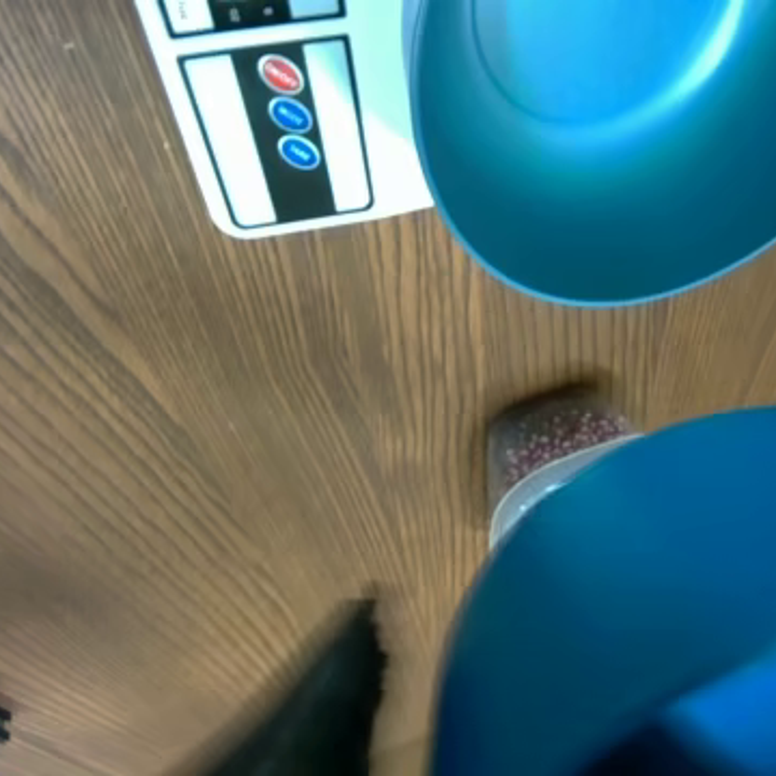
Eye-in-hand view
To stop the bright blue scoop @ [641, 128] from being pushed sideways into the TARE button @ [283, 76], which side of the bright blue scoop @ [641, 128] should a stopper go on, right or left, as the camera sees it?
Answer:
left
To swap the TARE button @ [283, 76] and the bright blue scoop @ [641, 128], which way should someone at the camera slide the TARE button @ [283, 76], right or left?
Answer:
right
